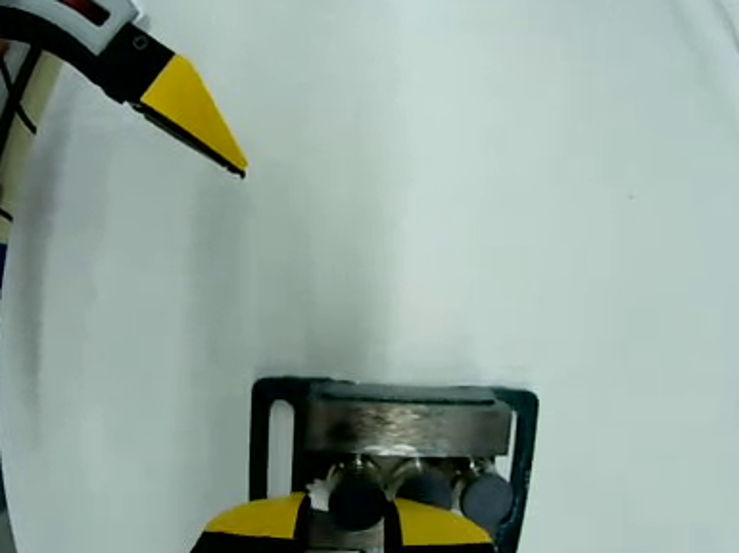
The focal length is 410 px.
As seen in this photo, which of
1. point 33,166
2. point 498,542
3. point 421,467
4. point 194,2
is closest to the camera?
point 421,467

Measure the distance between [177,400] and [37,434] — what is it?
0.11 m

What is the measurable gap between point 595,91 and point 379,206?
173 mm

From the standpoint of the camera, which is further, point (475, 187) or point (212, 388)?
point (475, 187)

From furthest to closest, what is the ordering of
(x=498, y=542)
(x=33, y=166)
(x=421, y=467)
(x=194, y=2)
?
(x=194, y=2) > (x=33, y=166) > (x=498, y=542) > (x=421, y=467)

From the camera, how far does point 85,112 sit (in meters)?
0.20

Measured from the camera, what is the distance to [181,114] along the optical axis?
0.371 ft

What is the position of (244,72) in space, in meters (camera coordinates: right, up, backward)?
(-0.070, 0.120, -0.208)

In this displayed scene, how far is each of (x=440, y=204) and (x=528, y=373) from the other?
3.73 inches

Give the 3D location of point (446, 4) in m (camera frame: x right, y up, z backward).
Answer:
(0.054, 0.181, -0.224)

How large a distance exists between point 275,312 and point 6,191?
127.9cm

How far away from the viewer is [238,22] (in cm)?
21.5

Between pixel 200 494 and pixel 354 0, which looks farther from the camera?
pixel 354 0

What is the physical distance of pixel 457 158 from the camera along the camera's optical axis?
204 millimetres

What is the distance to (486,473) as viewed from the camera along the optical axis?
122 millimetres

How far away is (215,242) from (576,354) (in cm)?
19.3

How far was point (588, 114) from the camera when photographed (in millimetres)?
215

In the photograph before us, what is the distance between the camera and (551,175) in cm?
20.6

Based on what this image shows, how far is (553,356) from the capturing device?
0.19m

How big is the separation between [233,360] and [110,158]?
141 mm

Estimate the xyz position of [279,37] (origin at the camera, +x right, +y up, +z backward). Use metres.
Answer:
(-0.052, 0.147, -0.213)

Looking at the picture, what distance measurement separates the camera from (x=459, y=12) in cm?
22.3

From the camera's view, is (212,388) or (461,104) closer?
(212,388)
